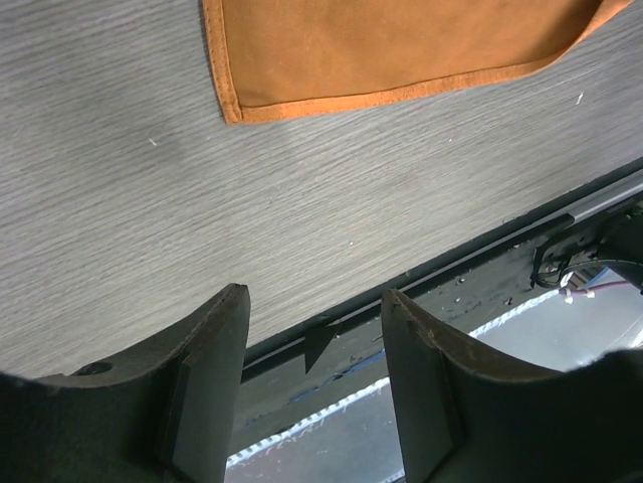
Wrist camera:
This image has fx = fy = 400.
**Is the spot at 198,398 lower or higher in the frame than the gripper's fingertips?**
Lower

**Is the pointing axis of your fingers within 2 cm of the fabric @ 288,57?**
No

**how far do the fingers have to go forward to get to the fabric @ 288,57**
9.9 cm

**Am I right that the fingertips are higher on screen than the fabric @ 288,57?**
No

